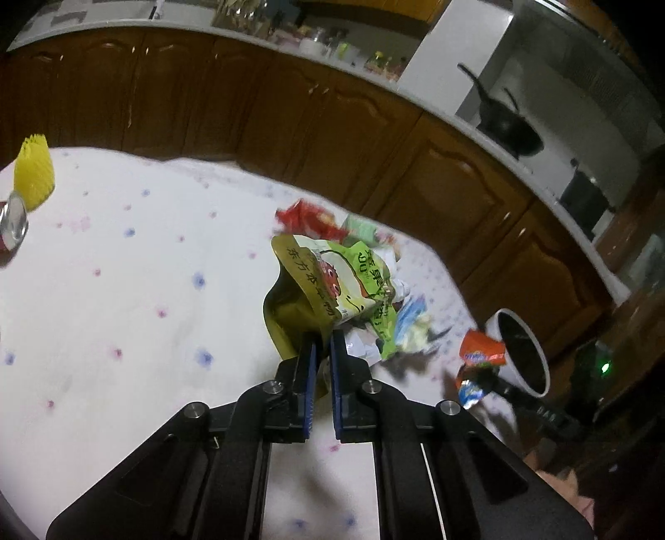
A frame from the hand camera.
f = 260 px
Find the distance between the surface at (301,425) and the camera.
6.2 cm.
Find the distance between the surface at (385,182) and the camera.
86.1 cm.
Find the distance between the surface at (254,167) and the camera.
131.1 cm.
Find the distance between the surface at (368,229) and the camera.
35.4 cm.
Find the distance between the surface at (280,121) and the camera.
109.3 cm.
Find the distance between the surface at (243,387) and the camera.
16.7 cm.
